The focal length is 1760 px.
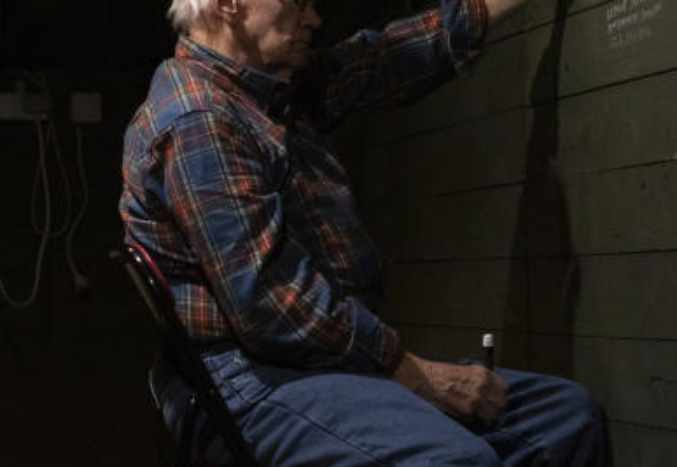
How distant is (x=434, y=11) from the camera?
317cm

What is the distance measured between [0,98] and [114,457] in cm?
111

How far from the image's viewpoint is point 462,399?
271 cm

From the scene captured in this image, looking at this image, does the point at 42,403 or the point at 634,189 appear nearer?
the point at 634,189

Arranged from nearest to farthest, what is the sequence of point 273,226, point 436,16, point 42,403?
point 273,226 < point 436,16 < point 42,403

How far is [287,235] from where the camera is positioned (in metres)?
2.71

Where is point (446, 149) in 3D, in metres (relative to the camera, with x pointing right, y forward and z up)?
(0.23, 3.66, 0.17)

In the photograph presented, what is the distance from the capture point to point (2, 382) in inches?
208

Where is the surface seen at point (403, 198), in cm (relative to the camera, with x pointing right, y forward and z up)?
(15, 399, 8)

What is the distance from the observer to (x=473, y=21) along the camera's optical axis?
3090mm

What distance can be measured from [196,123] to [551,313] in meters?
0.81

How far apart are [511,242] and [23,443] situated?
2.43 m

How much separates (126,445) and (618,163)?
2803 millimetres

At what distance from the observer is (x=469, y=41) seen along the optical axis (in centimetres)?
311

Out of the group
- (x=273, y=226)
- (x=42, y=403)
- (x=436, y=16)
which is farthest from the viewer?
(x=42, y=403)

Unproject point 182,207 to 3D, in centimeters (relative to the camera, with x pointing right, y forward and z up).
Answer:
(-23, 264, 4)

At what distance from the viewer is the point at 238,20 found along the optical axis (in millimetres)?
2898

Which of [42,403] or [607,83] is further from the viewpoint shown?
[42,403]

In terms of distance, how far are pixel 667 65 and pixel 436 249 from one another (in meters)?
1.16

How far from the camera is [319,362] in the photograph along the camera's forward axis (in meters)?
2.66

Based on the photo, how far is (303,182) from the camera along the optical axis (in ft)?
9.31

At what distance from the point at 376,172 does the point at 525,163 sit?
41.9 inches
